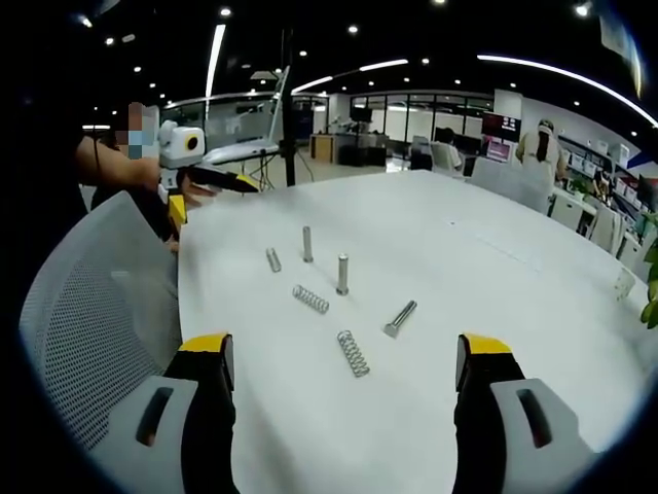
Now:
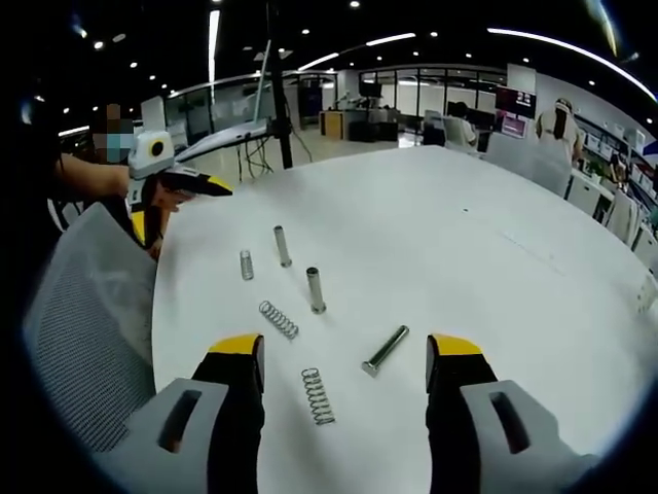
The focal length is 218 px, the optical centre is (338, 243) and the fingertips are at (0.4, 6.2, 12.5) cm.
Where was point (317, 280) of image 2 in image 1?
[345, 266]
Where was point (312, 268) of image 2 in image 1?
[343, 254]
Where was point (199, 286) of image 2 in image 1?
[229, 277]
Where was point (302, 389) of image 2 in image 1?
[338, 349]
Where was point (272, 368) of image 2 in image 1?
[308, 337]
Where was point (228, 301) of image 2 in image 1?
[261, 288]
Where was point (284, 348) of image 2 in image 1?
[317, 320]
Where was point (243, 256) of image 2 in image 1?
[269, 253]
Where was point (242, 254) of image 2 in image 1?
[267, 251]
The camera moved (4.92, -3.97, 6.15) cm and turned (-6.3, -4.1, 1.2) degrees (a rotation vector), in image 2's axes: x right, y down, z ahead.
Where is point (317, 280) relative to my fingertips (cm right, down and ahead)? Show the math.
Same point in image 1: (345, 266)
Lens distortion: small
With the camera's turn undone = (345, 266) rotated by (6.3, 4.1, -1.2) degrees = (361, 242)
Parallax in x = 361 − 317 = 44 px
Pixels from centre = 361 − 338 = 23 px
Depth = (focal length × move right − pixels from centre × move ahead) / parallax = (218 × 4.92 − 23 × 6.15) / 44 = (1072.56 − 141.45) / 44 = 931.11 / 44 = 21.2 cm
Right of the camera = (x − centre x) × depth / focal length = (317 − 338) × 21.2 / 218 = -2.0 cm
Down from the camera = (y − centre y) × depth / focal length = (280 − 243) × 21.2 / 218 = 3.6 cm
From the fingertips = (right, down, depth) − fingertips = (-2.0, 3.6, 21.2) − (0.4, 6.2, 12.5) = (-2.4, -2.6, 8.7) cm
Between the fingers? no
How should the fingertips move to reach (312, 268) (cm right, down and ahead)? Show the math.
Same point in image 1: (343, 254)
Lens distortion: small
With the camera's turn undone = (343, 254) rotated by (6.3, 4.1, -1.2) degrees = (359, 230)
Parallax in x = 359 − 312 = 47 px
Pixels from centre = 359 − 338 = 21 px
Depth = (focal length × move right − pixels from centre × move ahead) / parallax = (218 × 4.92 − 21 × 6.15) / 47 = (1072.56 − 129.15) / 47 = 943.41 / 47 = 20.1 cm
Right of the camera = (x − centre x) × depth / focal length = (312 − 338) × 20.1 / 218 = -2.4 cm
Down from the camera = (y − centre y) × depth / focal length = (268 − 243) × 20.1 / 218 = 2.3 cm
From the fingertips = (right, down, depth) − fingertips = (-2.4, 2.3, 20.1) − (0.4, 6.2, 12.5) = (-2.8, -3.9, 7.6) cm
Between the fingers? no
